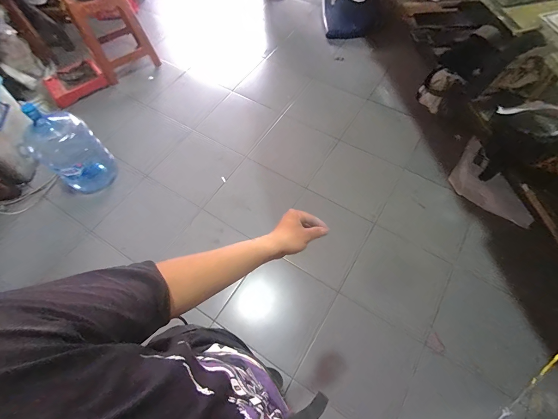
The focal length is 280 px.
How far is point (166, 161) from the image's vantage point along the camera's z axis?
5.439ft

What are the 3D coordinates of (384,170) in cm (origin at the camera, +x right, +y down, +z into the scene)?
(59.2, -21.6, 159.1)

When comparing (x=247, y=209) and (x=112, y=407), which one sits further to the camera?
(x=247, y=209)

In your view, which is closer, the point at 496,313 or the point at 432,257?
the point at 496,313

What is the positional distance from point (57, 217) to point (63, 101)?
839mm

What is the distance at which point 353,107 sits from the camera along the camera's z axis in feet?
6.27

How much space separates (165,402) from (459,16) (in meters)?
1.98

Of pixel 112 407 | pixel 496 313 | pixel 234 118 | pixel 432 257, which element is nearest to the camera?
pixel 112 407

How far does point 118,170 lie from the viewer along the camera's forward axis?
1595mm

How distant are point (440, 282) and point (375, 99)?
4.061 ft

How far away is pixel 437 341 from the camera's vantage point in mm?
1140

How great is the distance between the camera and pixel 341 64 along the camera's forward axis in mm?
2012

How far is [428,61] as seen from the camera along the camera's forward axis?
1633 mm

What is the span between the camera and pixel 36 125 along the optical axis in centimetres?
129.3

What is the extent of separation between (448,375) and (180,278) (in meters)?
1.13

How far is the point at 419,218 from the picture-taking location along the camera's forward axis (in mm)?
1459

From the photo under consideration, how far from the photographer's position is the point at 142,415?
186 millimetres

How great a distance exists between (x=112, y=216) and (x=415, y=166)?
1.72m

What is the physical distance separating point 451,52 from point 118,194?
77.31 inches

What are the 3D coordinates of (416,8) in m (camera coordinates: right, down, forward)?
(0.906, -1.327, 1.870)

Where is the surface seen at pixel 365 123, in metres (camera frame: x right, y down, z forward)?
(0.564, -0.561, 1.848)

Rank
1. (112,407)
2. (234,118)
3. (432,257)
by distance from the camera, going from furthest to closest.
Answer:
(234,118) → (432,257) → (112,407)

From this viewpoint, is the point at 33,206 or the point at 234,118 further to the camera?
the point at 234,118
